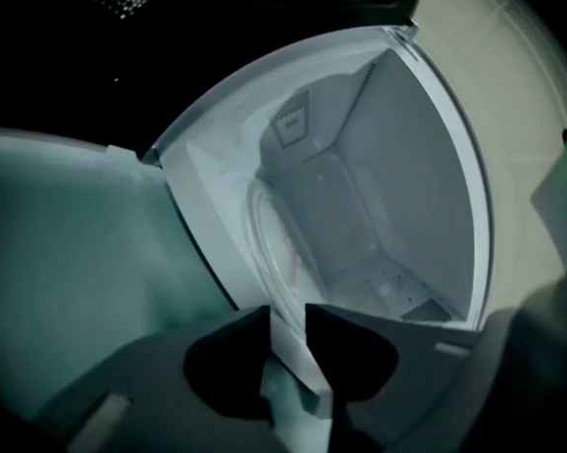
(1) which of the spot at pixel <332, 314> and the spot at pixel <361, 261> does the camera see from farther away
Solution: The spot at pixel <361, 261>.
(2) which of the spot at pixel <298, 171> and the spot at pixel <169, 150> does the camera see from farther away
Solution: The spot at pixel <298, 171>.
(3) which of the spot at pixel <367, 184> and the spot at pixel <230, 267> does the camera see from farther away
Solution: The spot at pixel <367, 184>.
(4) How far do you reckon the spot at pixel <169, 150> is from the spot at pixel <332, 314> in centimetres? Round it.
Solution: Approx. 15 cm.
